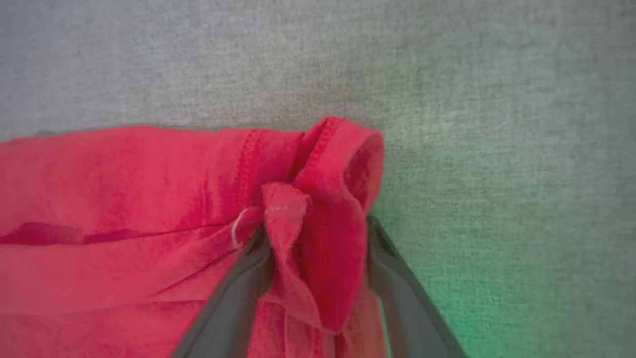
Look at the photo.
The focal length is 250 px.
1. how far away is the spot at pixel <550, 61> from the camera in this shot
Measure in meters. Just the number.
0.080
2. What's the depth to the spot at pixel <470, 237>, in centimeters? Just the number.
8.7
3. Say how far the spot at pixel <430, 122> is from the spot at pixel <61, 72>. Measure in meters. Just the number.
0.179
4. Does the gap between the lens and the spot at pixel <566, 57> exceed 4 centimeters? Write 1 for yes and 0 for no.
1
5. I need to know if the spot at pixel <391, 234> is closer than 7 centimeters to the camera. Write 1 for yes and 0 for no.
0
